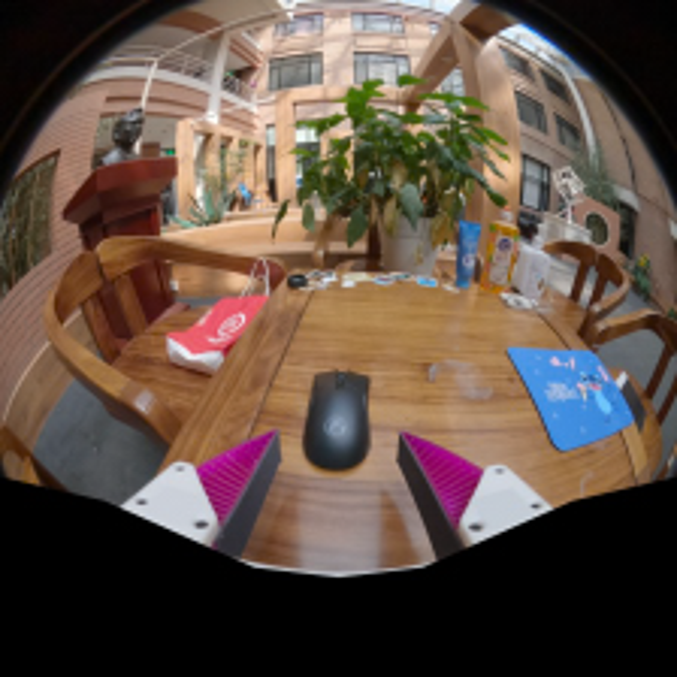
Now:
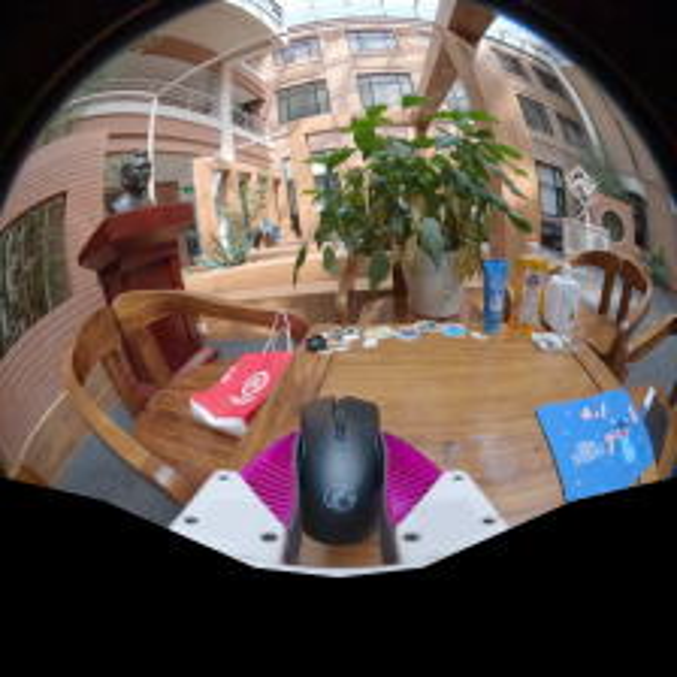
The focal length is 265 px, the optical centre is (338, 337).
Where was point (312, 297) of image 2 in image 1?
[287, 256]
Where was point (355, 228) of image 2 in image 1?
[336, 189]
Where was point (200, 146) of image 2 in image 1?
[188, 109]
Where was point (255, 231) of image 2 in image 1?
[231, 194]
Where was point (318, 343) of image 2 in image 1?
[299, 280]
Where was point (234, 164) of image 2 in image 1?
[217, 128]
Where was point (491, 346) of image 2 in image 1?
[462, 296]
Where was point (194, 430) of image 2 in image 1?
[169, 371]
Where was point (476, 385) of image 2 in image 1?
[448, 323]
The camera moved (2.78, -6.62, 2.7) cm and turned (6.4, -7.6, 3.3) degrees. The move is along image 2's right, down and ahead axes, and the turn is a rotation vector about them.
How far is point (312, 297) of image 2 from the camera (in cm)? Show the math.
Same point in image 1: (287, 256)
Lens distortion: small
Corrected for the turn = (287, 256) rotated by (-6.4, 7.6, -3.3) degrees = (320, 290)
Disparity in x = 320 - 312 = 8 px, too small to triangulate
Depth: about 166.2 cm
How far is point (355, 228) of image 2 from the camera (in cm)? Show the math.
Same point in image 1: (336, 189)
Lens distortion: too large to triangulate
Depth: about 102.0 cm
